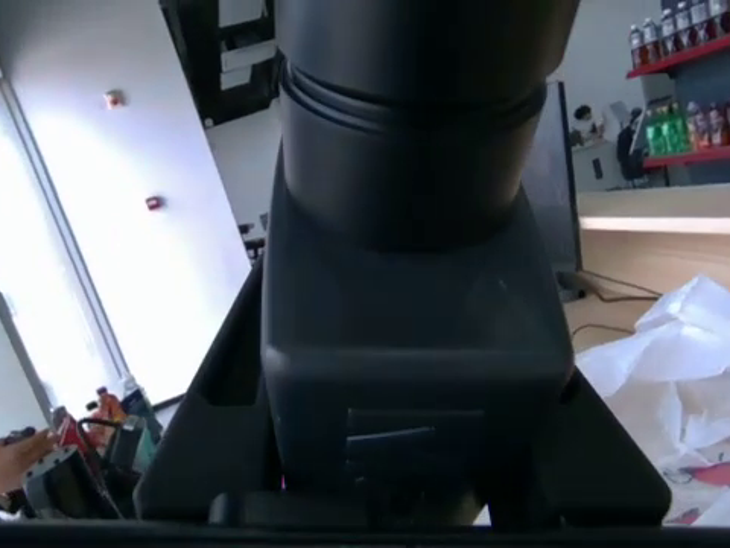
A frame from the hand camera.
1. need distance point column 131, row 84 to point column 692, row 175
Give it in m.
Straight line: 3.21 m.
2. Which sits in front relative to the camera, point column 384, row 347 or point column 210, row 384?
Point column 384, row 347, by the look of it.
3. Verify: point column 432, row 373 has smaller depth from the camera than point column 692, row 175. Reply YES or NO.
YES
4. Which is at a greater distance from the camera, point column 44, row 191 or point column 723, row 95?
Point column 44, row 191 is the more distant one.
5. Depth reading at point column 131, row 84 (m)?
Roughly 3.24 m.
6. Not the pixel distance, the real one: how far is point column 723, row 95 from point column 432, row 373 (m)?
It's about 2.36 m.
